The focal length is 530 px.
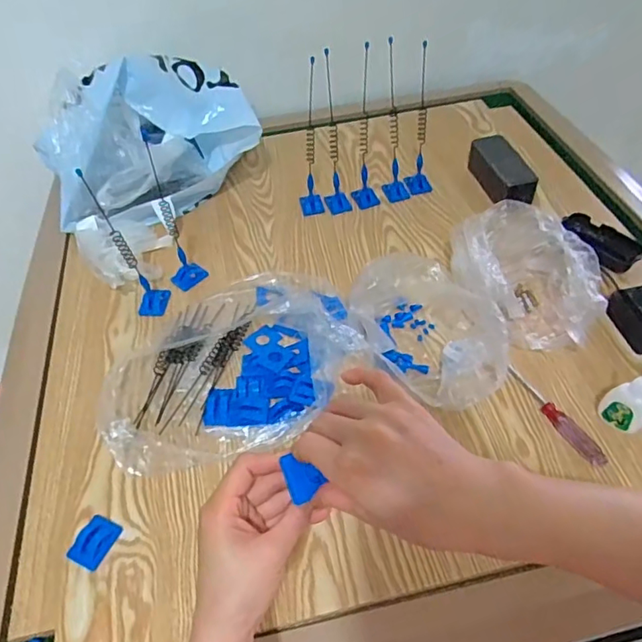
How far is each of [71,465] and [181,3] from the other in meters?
1.031

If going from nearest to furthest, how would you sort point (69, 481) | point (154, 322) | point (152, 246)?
point (69, 481) → point (154, 322) → point (152, 246)

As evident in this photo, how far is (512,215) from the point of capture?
0.672m

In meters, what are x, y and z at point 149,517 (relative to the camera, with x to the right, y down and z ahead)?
(-0.171, 0.196, 0.529)

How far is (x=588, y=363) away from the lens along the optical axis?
2.036ft

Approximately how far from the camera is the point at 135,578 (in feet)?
1.621

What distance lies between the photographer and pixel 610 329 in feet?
2.111

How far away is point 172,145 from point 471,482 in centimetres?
71.8

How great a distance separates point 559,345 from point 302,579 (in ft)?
1.311

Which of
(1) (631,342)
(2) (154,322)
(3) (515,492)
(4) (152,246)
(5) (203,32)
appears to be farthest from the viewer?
(5) (203,32)

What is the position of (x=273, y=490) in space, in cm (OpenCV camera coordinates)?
(-3.4, 12.2, 38.5)

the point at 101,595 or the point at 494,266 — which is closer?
the point at 101,595

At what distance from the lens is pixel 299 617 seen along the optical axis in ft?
1.531

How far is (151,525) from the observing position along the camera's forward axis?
1.719 feet

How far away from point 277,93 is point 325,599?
3.731 ft

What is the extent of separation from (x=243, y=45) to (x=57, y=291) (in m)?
0.769

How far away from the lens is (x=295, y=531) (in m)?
0.349

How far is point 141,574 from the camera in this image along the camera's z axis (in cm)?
49.6

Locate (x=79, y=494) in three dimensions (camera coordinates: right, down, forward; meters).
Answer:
(-0.251, 0.180, 0.551)

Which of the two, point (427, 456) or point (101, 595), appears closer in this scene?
point (427, 456)

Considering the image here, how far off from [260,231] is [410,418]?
0.548 meters

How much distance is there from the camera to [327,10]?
1155mm
